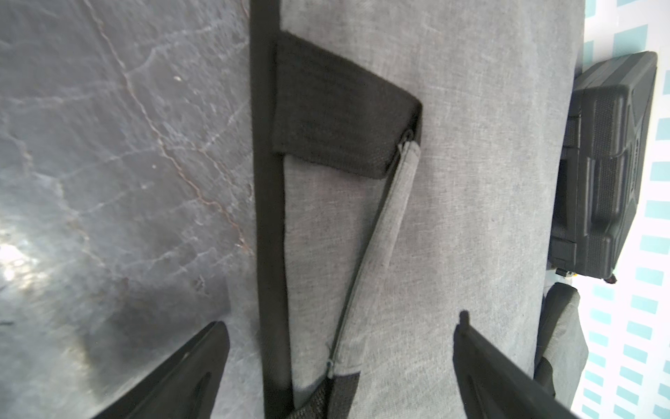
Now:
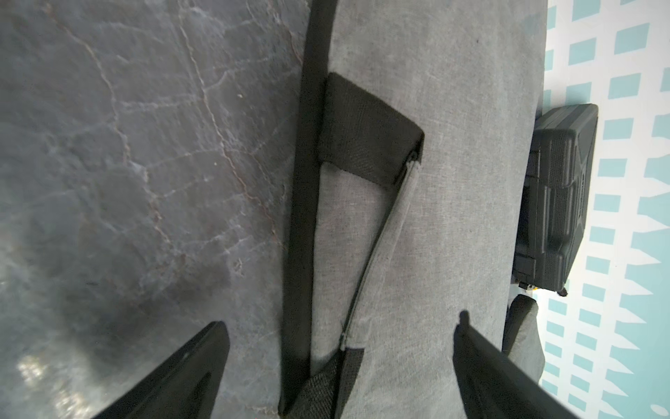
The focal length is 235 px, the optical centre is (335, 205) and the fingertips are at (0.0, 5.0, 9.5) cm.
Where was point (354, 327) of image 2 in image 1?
[344, 350]
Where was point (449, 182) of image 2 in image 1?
[462, 164]
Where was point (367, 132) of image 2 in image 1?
[340, 110]
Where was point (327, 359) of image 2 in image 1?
[311, 389]
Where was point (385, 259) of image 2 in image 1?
[379, 267]
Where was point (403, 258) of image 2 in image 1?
[406, 261]
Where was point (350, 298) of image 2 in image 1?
[338, 316]
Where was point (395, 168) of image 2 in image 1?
[386, 153]
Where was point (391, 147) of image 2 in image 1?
[376, 127]
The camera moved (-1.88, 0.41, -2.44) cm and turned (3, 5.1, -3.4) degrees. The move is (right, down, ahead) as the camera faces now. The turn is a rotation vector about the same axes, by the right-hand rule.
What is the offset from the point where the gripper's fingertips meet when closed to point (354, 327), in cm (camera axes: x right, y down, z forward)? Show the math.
Same point in image 1: (344, 350)
Lens distortion: small
Without the rotation = (344, 350) rotated by (-3, -5.1, 3.4) degrees = (314, 368)
Disparity in y = 368 − 327 = 41 px
Pixels from centre = 368 − 205 = 163 px
Depth = (focal length × move down − pixels from centre × move ahead) ÷ disparity = (235 × 0.41 − 163 × (-2.44)) ÷ 41 = (96.35 − (-397.72)) ÷ 41 = 494.07 ÷ 41 = 12.1 cm
Right of the camera ≈ 1.0 cm
Down from the camera ≈ 5.9 cm
Offset = (right, down, depth) − fingertips = (1.0, 5.9, 12.1) − (0.0, 5.0, 9.5) = (1.0, 0.9, 2.6) cm
Between the fingers? no
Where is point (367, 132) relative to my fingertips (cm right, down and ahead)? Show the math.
Same point in image 1: (340, 110)
Lens distortion: small
Without the rotation = (340, 110) rotated by (-3, -5.1, 3.4) degrees = (324, 124)
Disparity in x = 324 − 367 = -43 px
Pixels from centre = 324 − 335 = -11 px
Depth = (focal length × move right − pixels from centre × move ahead) ÷ disparity = (235 × (-1.88) − (-11) × (-2.44)) ÷ (-43) = (-441.8 − 26.84) ÷ (-43) = -468.64 ÷ (-43) = 10.9 cm
Right of the camera ≈ 1.5 cm
Down from the camera ≈ -3.1 cm
Offset = (right, down, depth) − fingertips = (1.5, -3.1, 10.9) − (0.0, 5.0, 9.5) = (1.5, -8.1, 1.4) cm
Between the fingers? no
